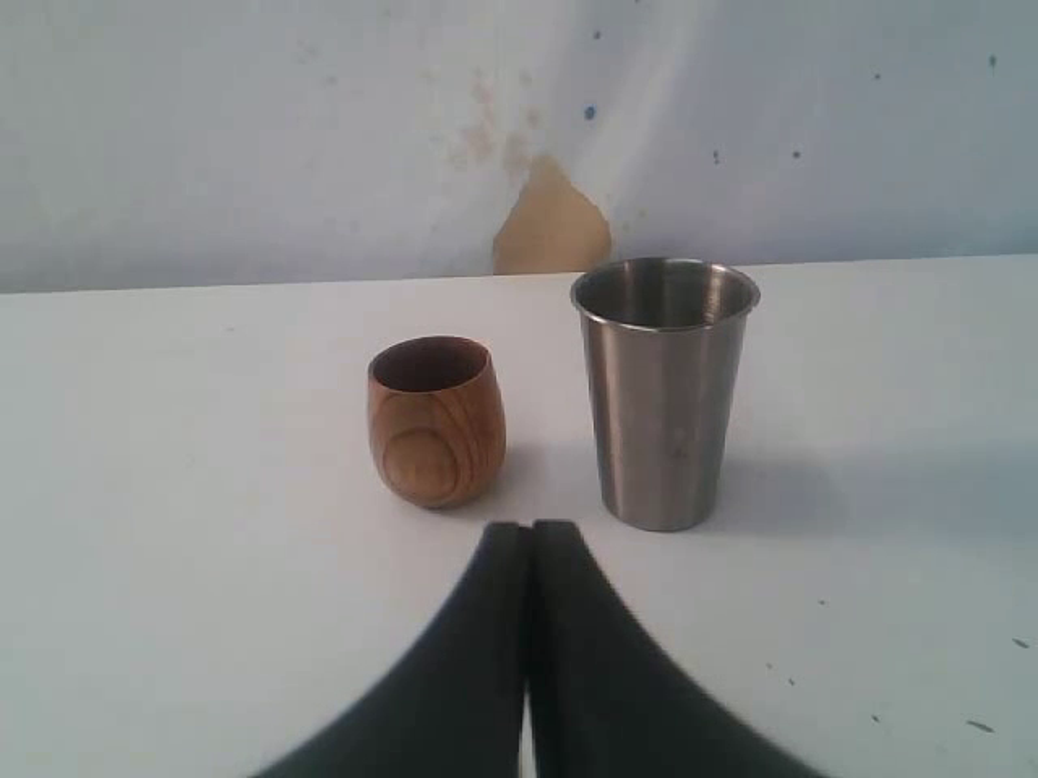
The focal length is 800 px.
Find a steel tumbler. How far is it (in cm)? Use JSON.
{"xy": [662, 397], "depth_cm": 35.5}
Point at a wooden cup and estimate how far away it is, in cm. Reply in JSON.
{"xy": [435, 422], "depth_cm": 38.1}
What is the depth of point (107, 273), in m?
0.739
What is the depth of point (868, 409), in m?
0.487
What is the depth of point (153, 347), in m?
0.612
